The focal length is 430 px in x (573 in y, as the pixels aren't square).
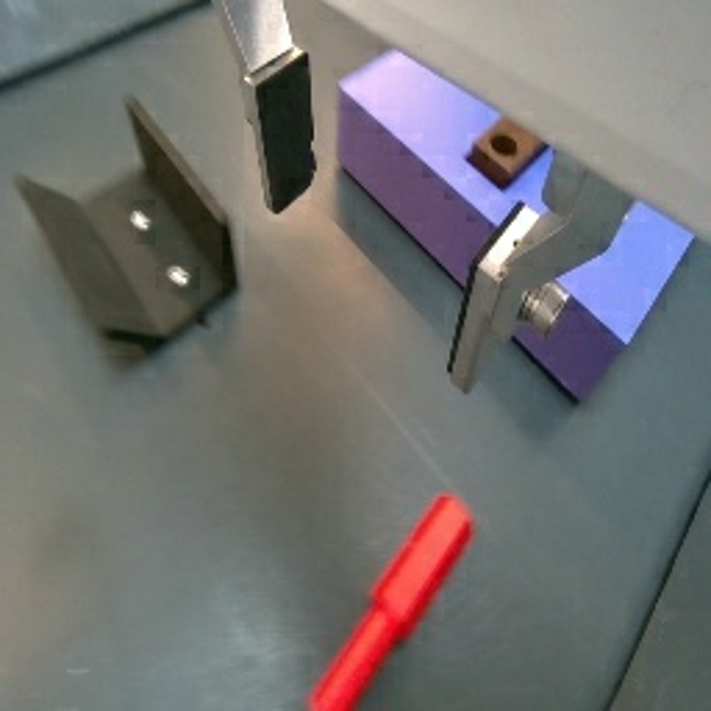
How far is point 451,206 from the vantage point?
28.6cm

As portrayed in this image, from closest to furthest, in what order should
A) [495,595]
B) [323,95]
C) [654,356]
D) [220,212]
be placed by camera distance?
1. [495,595]
2. [220,212]
3. [654,356]
4. [323,95]

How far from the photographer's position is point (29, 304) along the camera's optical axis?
282mm

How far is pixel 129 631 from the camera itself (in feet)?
0.678

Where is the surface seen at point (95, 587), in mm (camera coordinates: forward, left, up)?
(213, 125, -87)

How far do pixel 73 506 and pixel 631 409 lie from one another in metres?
0.337

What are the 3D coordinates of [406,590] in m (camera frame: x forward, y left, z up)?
(0.204, -0.028, -0.084)

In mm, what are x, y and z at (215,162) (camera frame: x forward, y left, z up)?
(353, 108, 118)

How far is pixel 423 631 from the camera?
0.707 ft

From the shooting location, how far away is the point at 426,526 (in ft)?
0.726

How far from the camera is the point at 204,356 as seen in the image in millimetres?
274

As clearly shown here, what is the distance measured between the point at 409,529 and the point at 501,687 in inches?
2.75

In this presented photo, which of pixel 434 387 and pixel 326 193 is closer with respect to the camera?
pixel 434 387

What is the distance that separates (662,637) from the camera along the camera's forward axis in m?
0.210

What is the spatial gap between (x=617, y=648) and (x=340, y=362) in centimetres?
18.9

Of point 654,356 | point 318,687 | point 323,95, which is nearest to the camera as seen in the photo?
point 318,687

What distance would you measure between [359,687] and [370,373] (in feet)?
0.440

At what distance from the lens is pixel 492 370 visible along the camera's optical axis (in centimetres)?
28.5

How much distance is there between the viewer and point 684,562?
9.00 inches

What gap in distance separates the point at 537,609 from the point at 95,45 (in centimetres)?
49.8

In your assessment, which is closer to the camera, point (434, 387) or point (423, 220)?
point (434, 387)

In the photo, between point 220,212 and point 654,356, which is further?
point 654,356

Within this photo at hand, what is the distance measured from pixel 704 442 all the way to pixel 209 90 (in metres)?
0.435
